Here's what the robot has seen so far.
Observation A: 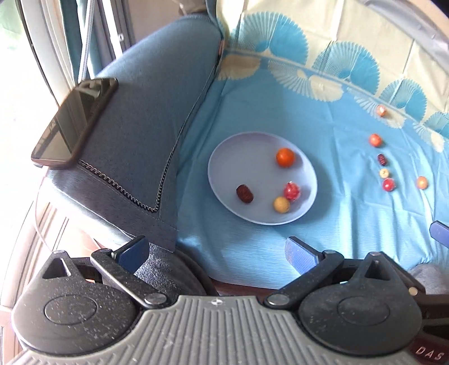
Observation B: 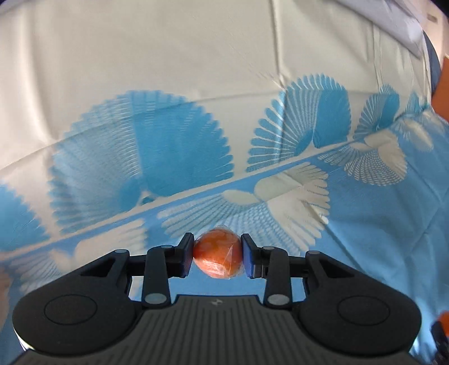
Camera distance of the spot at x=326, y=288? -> 6.1 cm
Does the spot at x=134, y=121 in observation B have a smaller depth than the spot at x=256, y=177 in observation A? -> yes
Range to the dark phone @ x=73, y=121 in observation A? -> 20.3 cm
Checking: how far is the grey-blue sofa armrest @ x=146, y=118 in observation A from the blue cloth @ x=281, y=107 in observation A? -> 35.8 cm
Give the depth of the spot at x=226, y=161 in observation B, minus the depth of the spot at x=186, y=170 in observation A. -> -8.0 cm
